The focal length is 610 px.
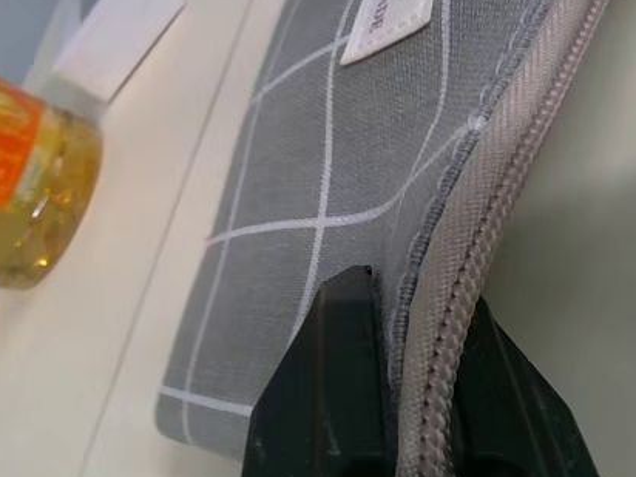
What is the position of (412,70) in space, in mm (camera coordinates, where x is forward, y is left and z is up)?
(111, -17, 31)

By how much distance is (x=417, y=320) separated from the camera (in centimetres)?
6.7

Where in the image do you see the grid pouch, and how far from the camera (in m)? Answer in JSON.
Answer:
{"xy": [456, 161], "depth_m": 0.076}

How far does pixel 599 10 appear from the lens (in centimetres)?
8.9

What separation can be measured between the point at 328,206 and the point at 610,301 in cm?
5.5

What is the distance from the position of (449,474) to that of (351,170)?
7.0cm

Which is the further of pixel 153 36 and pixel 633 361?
pixel 153 36

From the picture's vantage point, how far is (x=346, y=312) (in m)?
0.07

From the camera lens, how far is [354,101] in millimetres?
125

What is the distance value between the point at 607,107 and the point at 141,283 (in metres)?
0.17

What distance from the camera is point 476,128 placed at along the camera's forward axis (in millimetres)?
80

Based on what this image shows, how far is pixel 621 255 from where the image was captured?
0.296 ft

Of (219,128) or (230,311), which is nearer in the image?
(230,311)

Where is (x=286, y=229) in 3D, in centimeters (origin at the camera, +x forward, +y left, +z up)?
(13.1, 0.7, 0.2)

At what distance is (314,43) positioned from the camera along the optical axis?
0.490 ft

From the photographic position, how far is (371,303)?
0.08 meters

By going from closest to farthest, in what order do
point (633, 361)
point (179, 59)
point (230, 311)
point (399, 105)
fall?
point (633, 361) → point (399, 105) → point (230, 311) → point (179, 59)

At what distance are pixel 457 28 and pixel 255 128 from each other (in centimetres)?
6.8
